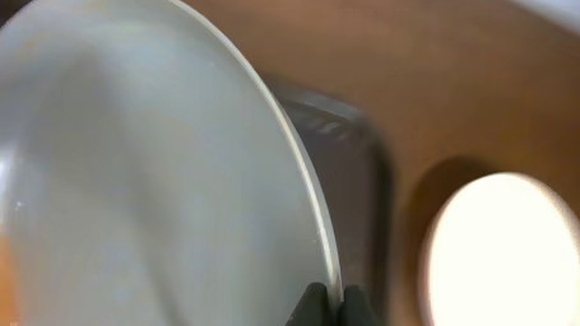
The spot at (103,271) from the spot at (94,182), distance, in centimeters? approx 2.5 centimeters
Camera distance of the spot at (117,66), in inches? I'd estimate 4.5 inches.
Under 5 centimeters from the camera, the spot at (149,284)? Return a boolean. false
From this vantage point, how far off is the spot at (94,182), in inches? It's about 4.8 inches away.
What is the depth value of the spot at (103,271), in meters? Approximately 0.120 meters.
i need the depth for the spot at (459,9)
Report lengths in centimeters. 42.9 centimeters, roughly.
